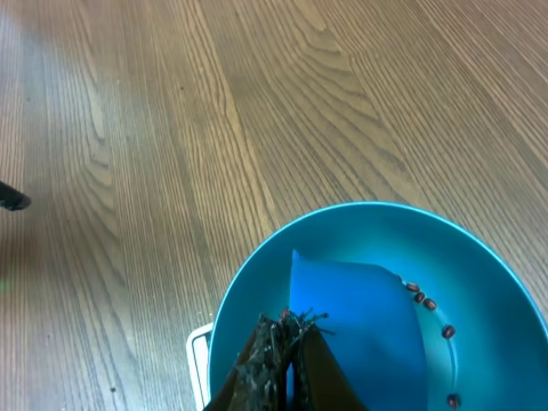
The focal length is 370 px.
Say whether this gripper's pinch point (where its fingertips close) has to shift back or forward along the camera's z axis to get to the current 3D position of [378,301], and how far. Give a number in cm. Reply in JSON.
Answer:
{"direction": "forward", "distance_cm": 2.9}

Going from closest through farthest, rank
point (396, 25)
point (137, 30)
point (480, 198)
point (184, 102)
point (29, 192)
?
point (480, 198), point (396, 25), point (184, 102), point (29, 192), point (137, 30)

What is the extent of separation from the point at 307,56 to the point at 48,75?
15.01 inches

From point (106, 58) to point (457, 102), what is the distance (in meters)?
0.437

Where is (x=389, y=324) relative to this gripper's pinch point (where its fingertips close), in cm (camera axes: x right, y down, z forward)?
(3.2, 0.5, 2.4)

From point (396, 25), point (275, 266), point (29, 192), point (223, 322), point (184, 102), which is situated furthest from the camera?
point (29, 192)

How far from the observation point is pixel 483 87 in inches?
12.03

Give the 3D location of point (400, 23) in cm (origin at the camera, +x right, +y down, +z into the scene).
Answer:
(12.5, -18.1, 35.8)

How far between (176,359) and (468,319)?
9.23 inches

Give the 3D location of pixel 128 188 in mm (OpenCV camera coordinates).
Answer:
(-155, -18, 405)

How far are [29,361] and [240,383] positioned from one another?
408 mm

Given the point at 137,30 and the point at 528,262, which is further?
the point at 137,30

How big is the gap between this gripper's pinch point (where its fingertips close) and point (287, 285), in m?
0.154

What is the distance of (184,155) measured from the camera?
394 mm

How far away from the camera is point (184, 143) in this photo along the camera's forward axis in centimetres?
40.0

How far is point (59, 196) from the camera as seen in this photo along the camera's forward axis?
439 millimetres

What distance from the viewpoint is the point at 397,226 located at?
0.211 metres

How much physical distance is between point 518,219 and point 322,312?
22.0cm

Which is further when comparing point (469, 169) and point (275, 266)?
point (469, 169)

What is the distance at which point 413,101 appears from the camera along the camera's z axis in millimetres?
324

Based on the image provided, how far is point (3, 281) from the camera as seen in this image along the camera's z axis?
0.423 m

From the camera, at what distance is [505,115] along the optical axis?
29.0 centimetres

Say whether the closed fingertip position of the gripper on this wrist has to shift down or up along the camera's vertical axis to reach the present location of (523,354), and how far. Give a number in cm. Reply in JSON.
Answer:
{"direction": "down", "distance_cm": 3.5}

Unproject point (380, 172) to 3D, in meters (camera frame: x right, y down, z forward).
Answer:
(0.092, -0.028, 0.312)

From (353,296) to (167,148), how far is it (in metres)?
0.328

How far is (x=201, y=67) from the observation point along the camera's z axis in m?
0.431

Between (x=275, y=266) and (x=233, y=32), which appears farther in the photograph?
(x=233, y=32)
